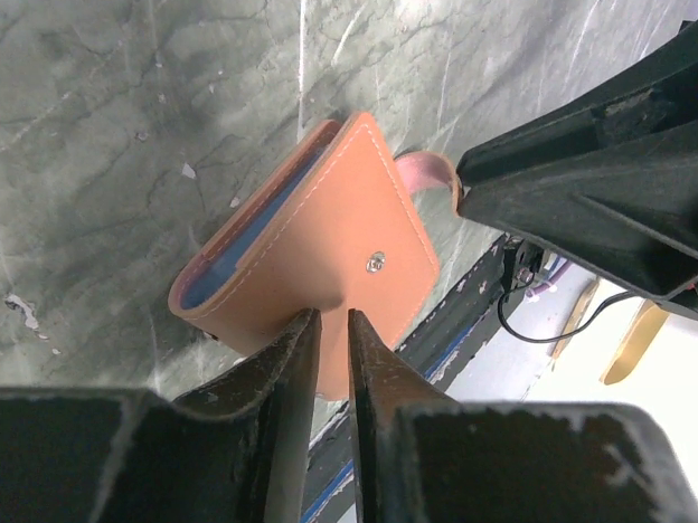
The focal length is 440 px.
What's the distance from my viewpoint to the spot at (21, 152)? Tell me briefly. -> 8.3 cm from the camera.
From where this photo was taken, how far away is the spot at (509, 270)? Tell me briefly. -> I'd estimate 32.8 cm.
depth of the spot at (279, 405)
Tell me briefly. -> 7.4 cm.
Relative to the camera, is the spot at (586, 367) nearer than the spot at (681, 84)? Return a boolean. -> False
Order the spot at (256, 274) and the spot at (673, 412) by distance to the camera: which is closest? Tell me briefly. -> Closer: the spot at (256, 274)
